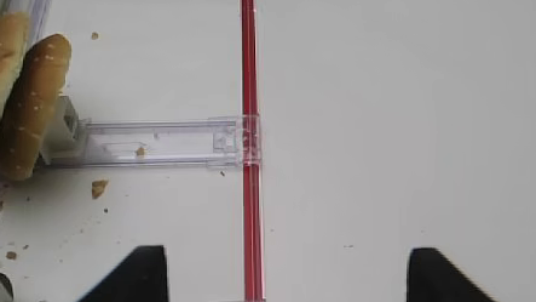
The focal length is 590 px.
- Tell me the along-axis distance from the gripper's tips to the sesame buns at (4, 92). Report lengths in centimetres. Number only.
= 15.0
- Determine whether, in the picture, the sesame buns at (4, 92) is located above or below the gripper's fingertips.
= above
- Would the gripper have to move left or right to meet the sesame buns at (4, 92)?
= left
